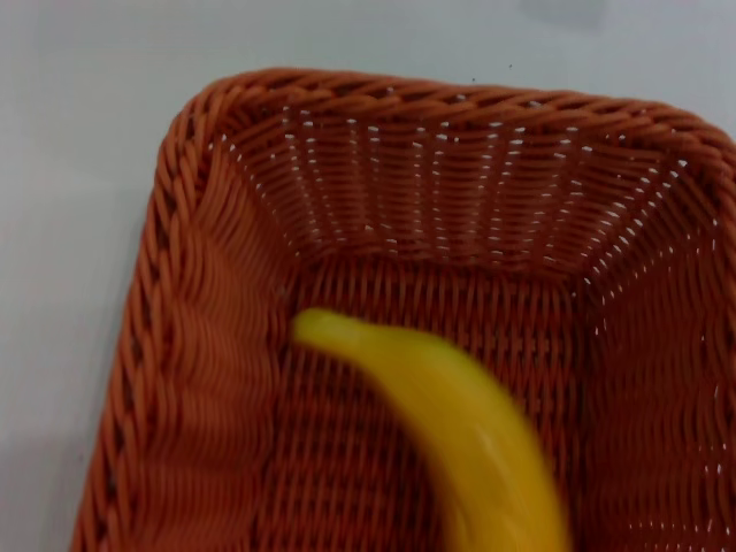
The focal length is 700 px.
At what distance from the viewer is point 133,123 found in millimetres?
349

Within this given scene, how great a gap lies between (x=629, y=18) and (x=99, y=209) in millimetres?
277

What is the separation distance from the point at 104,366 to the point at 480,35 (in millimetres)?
238

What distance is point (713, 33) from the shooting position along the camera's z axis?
0.351 meters

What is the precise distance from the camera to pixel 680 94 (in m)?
0.339

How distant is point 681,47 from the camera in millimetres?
348

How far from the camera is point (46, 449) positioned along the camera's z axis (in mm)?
304

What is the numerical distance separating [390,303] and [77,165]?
0.172 meters

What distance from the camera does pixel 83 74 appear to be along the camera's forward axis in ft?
1.174

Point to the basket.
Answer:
(185, 346)

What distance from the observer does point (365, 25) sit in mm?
351

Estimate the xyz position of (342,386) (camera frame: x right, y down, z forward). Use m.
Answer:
(-0.008, 0.045, 0.292)

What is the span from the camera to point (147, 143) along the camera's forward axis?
0.346 metres

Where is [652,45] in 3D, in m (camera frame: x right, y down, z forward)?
(0.144, -0.115, 0.348)

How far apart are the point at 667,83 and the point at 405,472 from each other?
224 mm

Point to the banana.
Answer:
(460,427)
